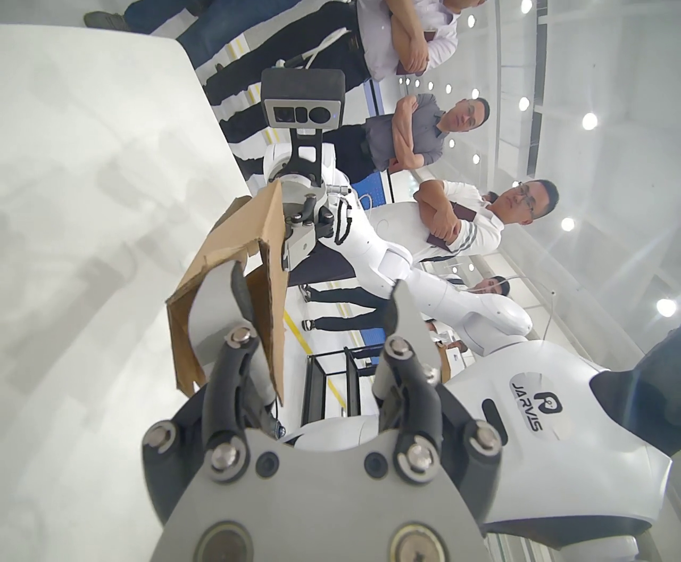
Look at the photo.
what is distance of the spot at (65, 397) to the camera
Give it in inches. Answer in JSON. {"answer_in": 7.7}
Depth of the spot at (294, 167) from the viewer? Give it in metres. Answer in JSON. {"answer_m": 0.286}
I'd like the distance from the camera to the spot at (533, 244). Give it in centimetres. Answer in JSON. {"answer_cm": 390.5}
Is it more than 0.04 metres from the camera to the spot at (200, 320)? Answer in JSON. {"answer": true}
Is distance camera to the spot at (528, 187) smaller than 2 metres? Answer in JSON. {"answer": true}
